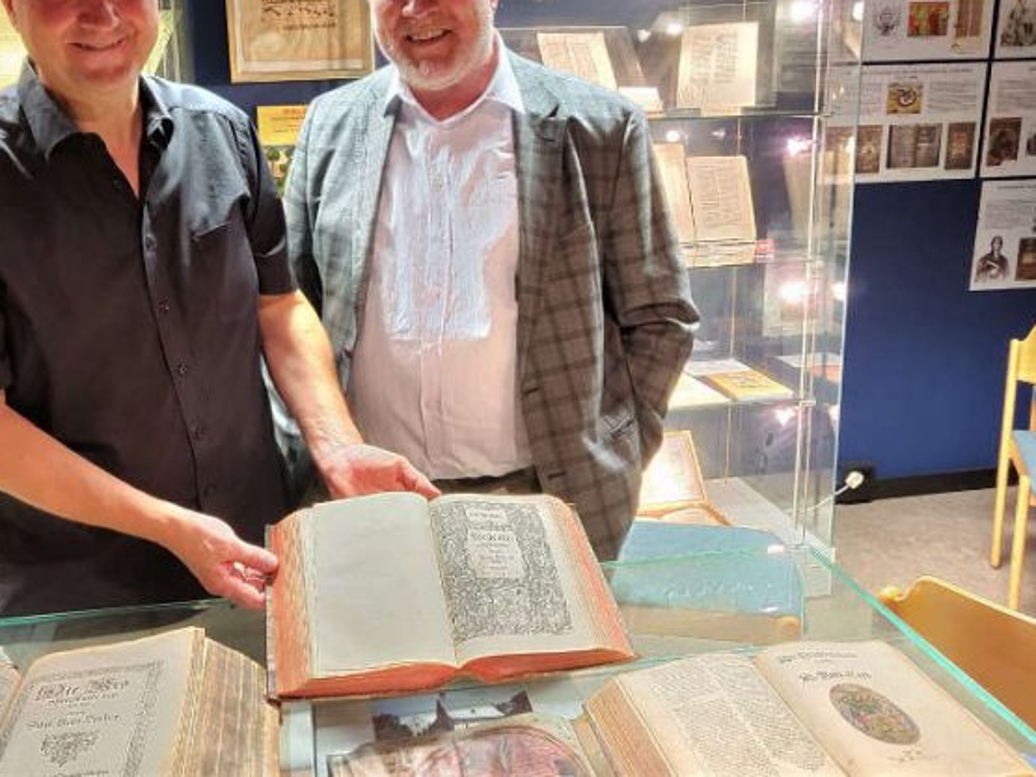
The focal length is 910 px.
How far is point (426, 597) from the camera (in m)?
0.979
